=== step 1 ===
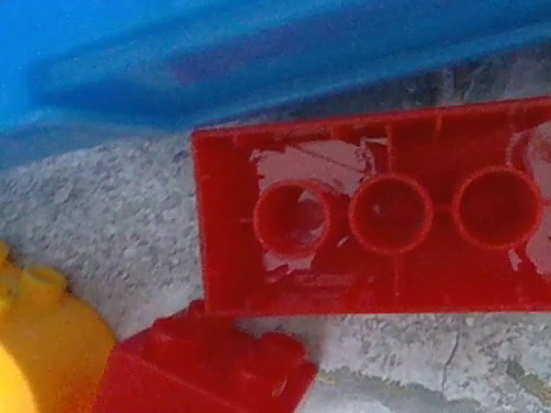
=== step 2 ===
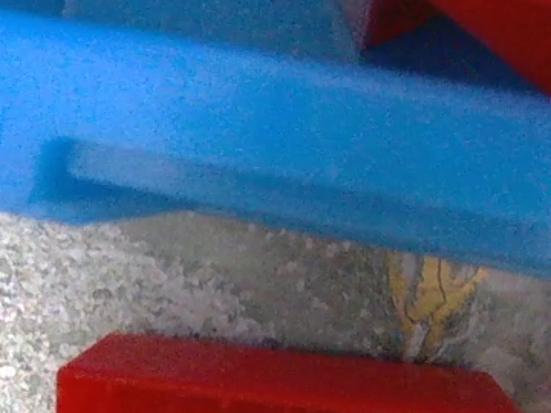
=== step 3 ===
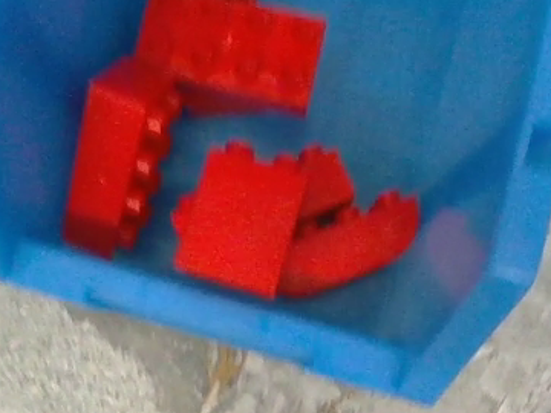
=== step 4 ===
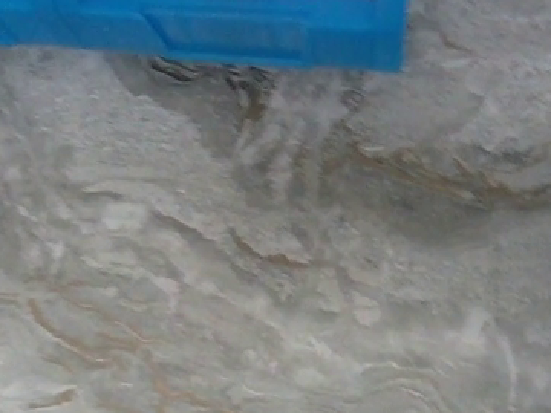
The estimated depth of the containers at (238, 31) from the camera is 26.4 centimeters.
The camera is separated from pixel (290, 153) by 28.9 centimeters.
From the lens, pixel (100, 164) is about 30.5 centimeters away.
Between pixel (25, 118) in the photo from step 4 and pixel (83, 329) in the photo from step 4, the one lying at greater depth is pixel (25, 118) in the photo from step 4.
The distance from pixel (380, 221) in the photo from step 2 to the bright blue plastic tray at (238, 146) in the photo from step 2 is 1.3 centimeters.
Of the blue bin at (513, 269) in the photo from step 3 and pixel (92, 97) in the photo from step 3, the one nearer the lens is the blue bin at (513, 269) in the photo from step 3.
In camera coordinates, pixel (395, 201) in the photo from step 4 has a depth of 27.3 centimeters.
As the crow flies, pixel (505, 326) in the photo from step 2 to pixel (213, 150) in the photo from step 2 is 7.2 centimeters.
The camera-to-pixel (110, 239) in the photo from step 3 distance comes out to 21.3 centimeters.
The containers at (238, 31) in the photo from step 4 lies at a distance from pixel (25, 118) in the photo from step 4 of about 13.4 centimeters.
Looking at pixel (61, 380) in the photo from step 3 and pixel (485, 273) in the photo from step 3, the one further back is pixel (61, 380) in the photo from step 3.
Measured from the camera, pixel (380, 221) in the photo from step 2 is 4.9 centimeters away.
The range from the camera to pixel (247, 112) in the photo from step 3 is 24.4 centimeters.
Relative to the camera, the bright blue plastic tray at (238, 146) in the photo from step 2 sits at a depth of 4.5 centimeters.
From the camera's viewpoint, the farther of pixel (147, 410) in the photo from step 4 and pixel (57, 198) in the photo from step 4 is pixel (57, 198) in the photo from step 4.
